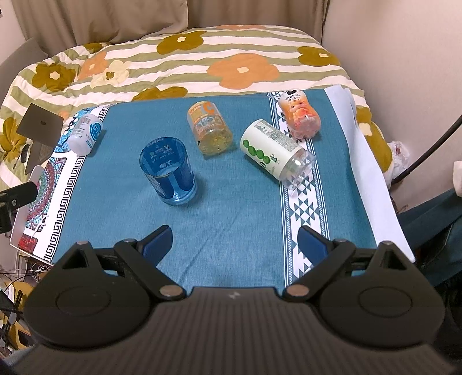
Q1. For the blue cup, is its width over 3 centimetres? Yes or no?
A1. yes

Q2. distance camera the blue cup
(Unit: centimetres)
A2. about 31.2 centimetres

